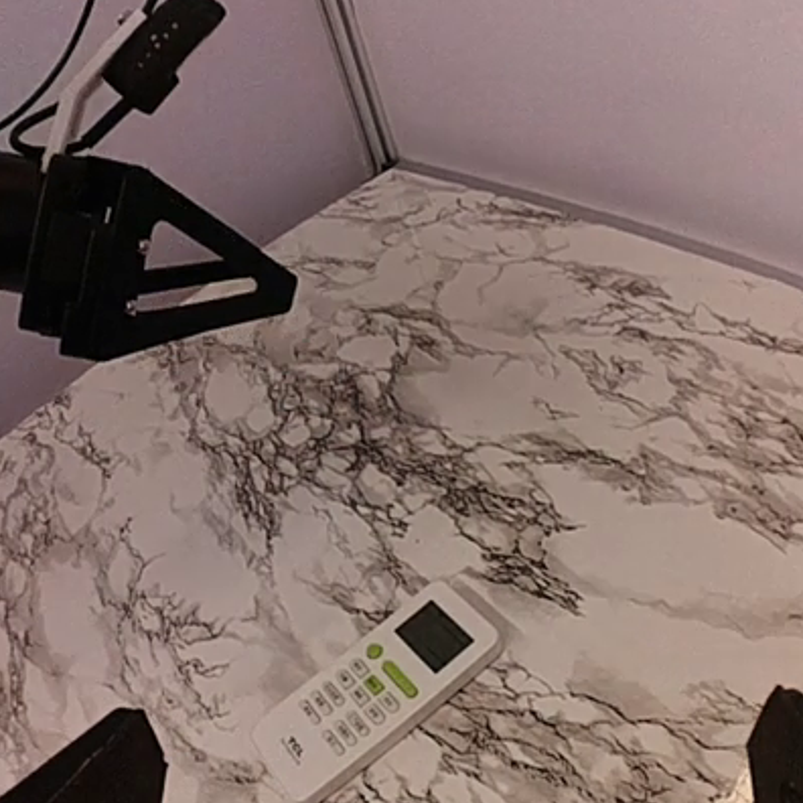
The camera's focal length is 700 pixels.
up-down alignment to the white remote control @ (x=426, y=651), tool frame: 18.6 centimetres down.
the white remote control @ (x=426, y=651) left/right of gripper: Left.
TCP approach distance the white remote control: 19.3 centimetres.
